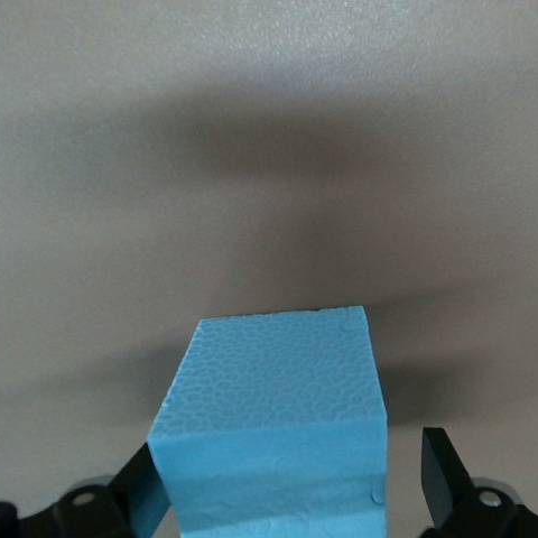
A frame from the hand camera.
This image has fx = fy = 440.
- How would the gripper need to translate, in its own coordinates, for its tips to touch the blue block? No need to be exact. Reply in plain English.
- 1 centimeter left, 3 centimeters up and 5 centimeters back in the hand's frame.
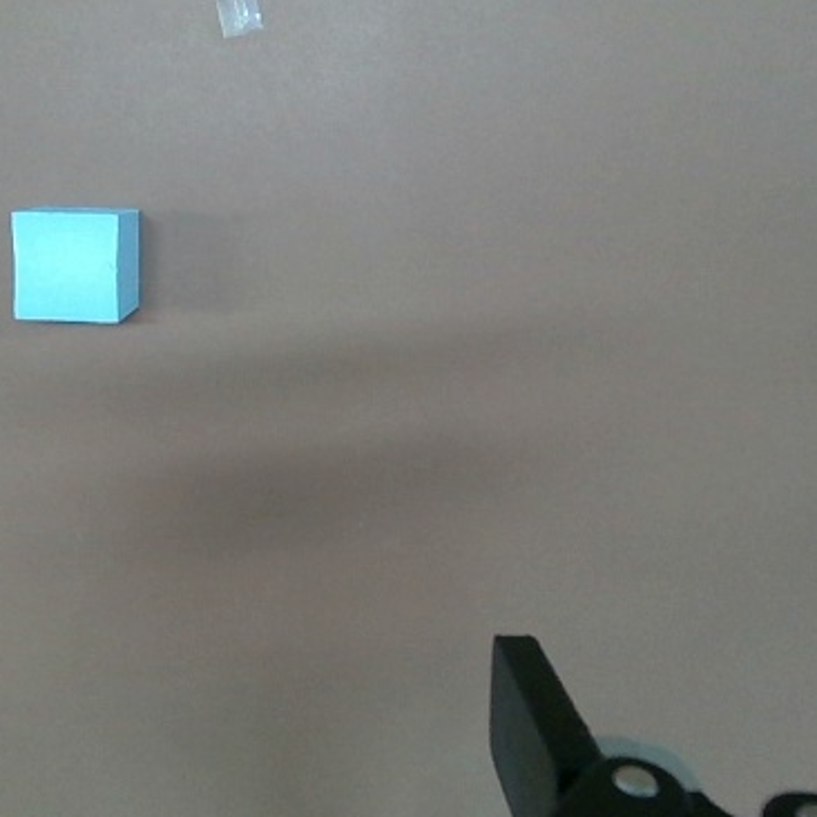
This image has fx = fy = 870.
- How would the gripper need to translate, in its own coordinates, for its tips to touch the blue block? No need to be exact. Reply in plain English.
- 11 centimeters left, 7 centimeters up and 32 centimeters forward in the hand's frame.
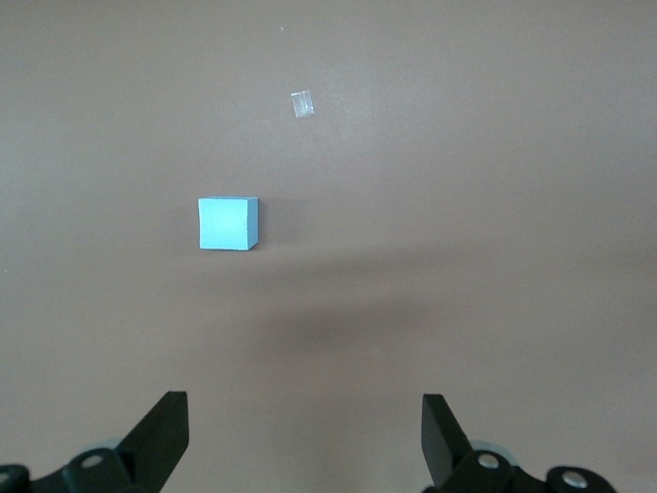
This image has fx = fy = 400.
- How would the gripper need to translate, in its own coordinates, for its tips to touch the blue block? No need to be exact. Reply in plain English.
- 11 centimeters left, 7 centimeters up and 32 centimeters forward in the hand's frame.
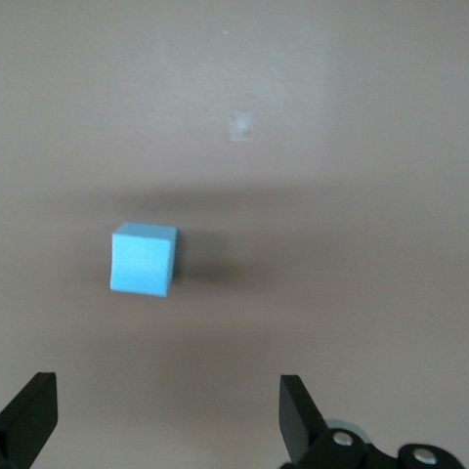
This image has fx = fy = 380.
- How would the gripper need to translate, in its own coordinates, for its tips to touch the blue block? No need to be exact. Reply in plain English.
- 4 centimeters left, 3 centimeters up and 23 centimeters forward in the hand's frame.
